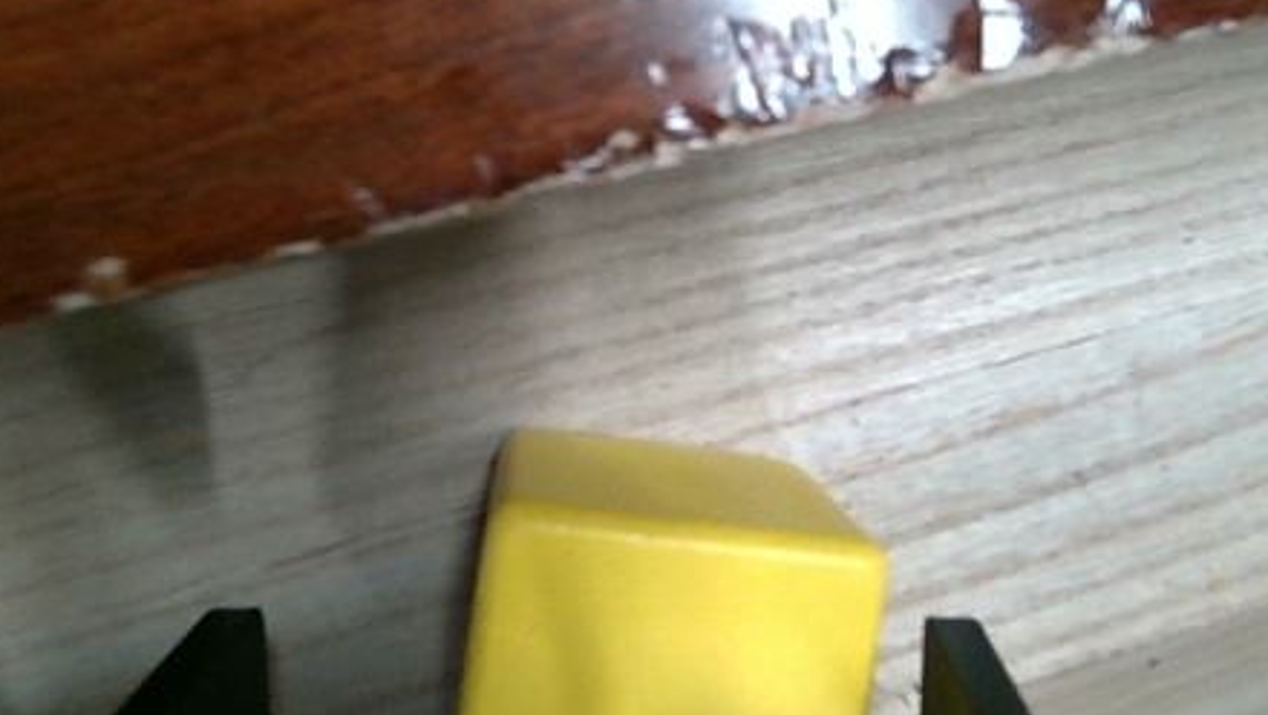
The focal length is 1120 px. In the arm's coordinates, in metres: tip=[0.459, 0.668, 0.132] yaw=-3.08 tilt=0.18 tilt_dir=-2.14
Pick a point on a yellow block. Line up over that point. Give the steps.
Yellow block: pixel (681, 601)
Going straight down, the gripper lands at: (605, 644)
Gap right in the image: about 0.008 m
Gap up in the image: about 0.015 m
Image right, in the arm's axes = (cos(yaw), sin(yaw)) = (cos(-3.08), sin(-3.08)) = (-0.998, -0.062)
Image up, in the arm's axes = (-sin(yaw), cos(yaw)) = (0.062, -0.998)
Move = gap right * image right + gap up * image up = 0.008 * (-0.998, -0.062) + 0.015 * (0.062, -0.998) = (-0.007, -0.015) m
Target = tip + move = (0.459, 0.668) + (-0.007, -0.015) = (0.452, 0.653) m
Length of the move = sqrt((-0.007)^2 + (-0.015)^2) = 0.017 m
Lined up before moving (within 0.02 m)? 0.017 < 0.02, so yes
